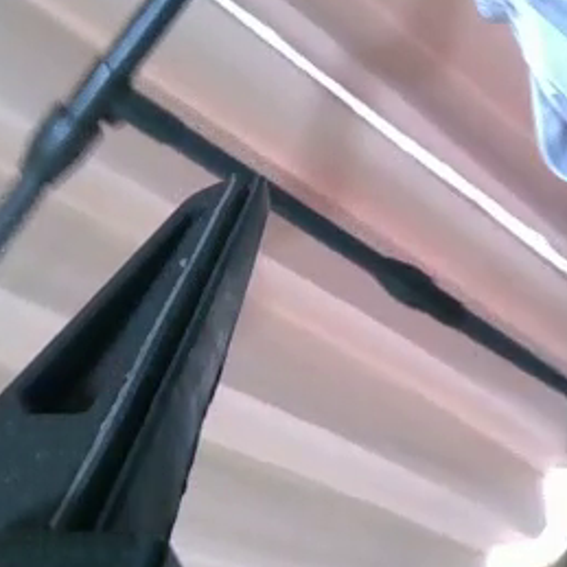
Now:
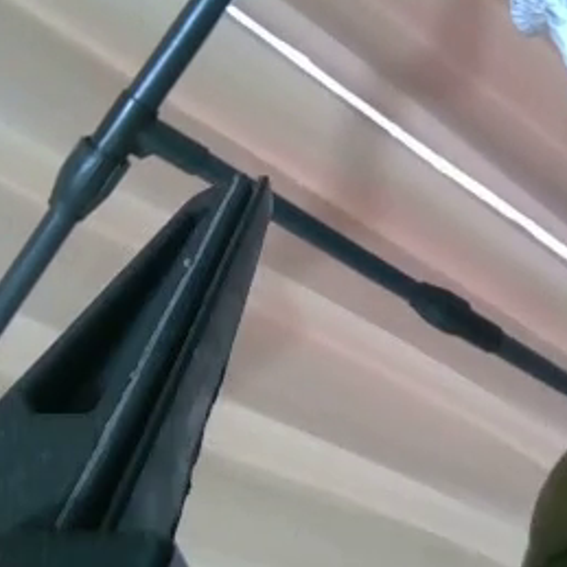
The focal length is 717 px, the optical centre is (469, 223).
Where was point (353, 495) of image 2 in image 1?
[313, 465]
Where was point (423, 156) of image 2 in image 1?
[390, 136]
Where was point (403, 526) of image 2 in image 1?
[361, 495]
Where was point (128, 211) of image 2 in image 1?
[95, 180]
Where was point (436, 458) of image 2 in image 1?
[395, 430]
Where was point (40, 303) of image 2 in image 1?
[2, 270]
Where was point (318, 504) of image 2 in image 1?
[278, 473]
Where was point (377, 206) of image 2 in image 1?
[344, 184]
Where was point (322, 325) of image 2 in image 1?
[287, 298]
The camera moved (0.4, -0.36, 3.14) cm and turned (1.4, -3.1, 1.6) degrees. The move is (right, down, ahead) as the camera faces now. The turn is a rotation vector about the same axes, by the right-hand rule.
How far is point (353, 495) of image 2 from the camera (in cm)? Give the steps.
Same point in image 1: (313, 465)
Lens distortion: small
With the camera's turn undone = (313, 465) rotated by (-1.4, 3.1, -1.6) degrees = (359, 486)
Shift in y = 486 - 495 = -9 px, too small to triangulate
Depth by eye ~ 102.8 cm
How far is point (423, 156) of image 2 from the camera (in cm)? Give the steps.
Same point in image 1: (390, 136)
Lens distortion: small
With the camera's turn undone = (390, 136) rotated by (-1.4, 3.1, -1.6) degrees = (427, 156)
Shift in x = 427 - 423 = 4 px, too small to triangulate
Depth by eye ~ 87.4 cm
